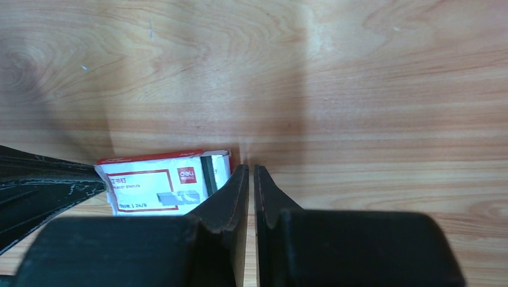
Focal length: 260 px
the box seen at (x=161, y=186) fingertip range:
0.047 meters
